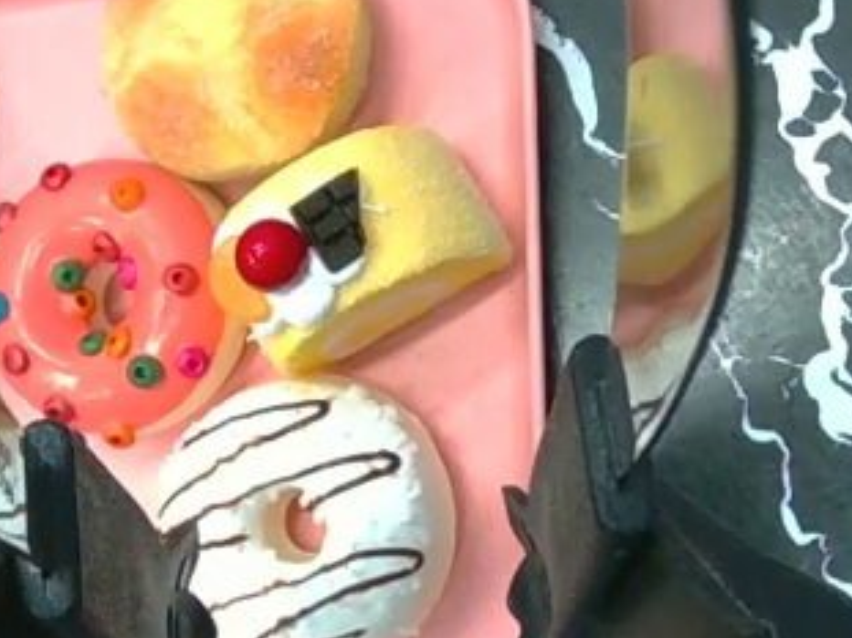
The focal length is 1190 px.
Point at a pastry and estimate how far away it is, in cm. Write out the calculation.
Position in the image: (234, 12)
Edges: (105, 45), (368, 45)
Span in pixels = 368 - 105 = 263 px
Real span ≈ 6.2 cm
Distance from the camera = focal length × real span / span in pixels = 1190 × 6.2 / 263 = 28.1 cm
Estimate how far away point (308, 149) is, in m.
0.272
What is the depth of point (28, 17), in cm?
32.3
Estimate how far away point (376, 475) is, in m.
0.259
